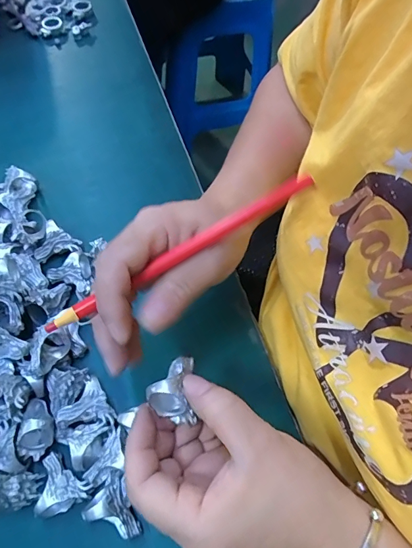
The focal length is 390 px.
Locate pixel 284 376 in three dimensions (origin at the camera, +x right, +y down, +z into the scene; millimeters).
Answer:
(61, 79, 302)

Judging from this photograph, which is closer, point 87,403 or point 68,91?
point 87,403

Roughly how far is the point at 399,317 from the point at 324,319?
0.048 metres

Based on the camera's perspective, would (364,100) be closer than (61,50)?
Yes

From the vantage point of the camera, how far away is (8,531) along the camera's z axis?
0.251m

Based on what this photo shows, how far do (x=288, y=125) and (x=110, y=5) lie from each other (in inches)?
14.61

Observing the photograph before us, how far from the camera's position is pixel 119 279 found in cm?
20.0

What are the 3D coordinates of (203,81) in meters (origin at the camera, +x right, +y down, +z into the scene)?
(-0.010, -0.662, 1.344)

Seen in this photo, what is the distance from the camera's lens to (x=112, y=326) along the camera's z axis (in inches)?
7.87

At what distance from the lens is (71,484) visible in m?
0.252

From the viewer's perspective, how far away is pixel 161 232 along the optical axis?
218 mm

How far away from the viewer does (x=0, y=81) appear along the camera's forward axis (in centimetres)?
45.9

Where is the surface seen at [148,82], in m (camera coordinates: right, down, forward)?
(-0.067, -0.223, 0.454)

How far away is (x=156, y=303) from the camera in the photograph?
0.210m

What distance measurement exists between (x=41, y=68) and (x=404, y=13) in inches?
16.81

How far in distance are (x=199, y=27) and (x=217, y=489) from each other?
39.28 inches

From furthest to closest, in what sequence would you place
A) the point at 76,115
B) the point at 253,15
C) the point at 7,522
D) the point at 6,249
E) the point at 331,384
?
the point at 253,15 → the point at 76,115 → the point at 6,249 → the point at 7,522 → the point at 331,384

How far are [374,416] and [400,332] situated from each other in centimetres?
4.3

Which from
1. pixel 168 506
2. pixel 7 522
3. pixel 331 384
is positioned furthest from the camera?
pixel 7 522

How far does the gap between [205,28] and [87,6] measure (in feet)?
1.711

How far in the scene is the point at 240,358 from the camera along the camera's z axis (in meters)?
0.314

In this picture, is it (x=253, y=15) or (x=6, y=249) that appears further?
(x=253, y=15)

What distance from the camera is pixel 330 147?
218mm
